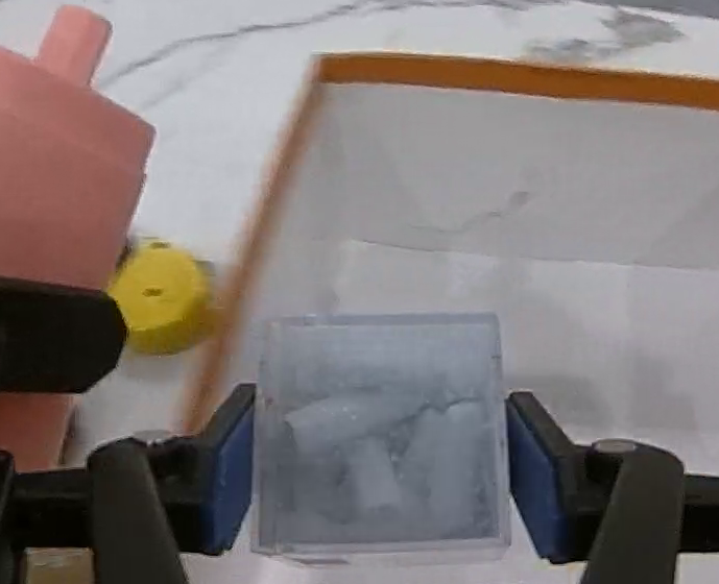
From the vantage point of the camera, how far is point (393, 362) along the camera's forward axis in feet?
0.454

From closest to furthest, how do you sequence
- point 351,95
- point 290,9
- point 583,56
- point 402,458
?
point 402,458 < point 351,95 < point 583,56 < point 290,9

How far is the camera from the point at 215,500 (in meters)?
0.103

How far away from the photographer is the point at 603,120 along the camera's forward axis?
308 mm

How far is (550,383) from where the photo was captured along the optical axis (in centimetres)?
33.9

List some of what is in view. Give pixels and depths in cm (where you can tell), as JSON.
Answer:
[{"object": "yellow tape measure", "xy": [165, 303], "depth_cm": 36.4}, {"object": "orange-rimmed box", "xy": [566, 83], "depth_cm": 29.7}, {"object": "clear plastic box", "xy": [380, 439]}]

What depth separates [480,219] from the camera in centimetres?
36.4

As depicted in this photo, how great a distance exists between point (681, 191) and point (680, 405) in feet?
0.314

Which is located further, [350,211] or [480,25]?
[480,25]

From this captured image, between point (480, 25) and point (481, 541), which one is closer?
point (481, 541)

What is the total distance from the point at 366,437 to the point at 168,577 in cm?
6.7

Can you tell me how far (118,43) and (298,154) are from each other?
0.330 metres

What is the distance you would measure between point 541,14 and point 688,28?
0.108 m

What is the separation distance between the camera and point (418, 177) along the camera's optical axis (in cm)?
35.2

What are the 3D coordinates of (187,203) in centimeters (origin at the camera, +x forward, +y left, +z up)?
(43.2, 9.7, 4.9)

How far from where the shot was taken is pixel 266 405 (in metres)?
0.137

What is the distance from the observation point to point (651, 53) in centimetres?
48.5

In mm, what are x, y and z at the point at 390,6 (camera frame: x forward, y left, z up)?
(543, -22, 207)
